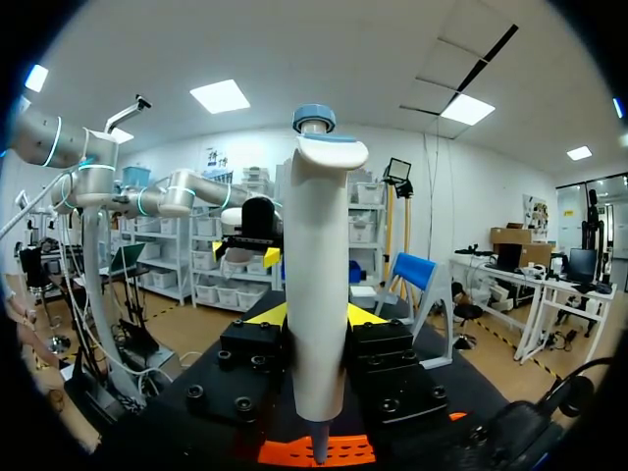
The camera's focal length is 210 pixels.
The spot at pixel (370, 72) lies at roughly 1561 mm from the camera.
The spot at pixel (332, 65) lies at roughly 1519 mm from the camera.
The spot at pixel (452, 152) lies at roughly 2650 mm from the camera.
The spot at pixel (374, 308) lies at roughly 827 mm from the camera.
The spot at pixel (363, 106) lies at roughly 2228 mm from the camera.
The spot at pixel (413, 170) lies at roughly 2669 mm from the camera.
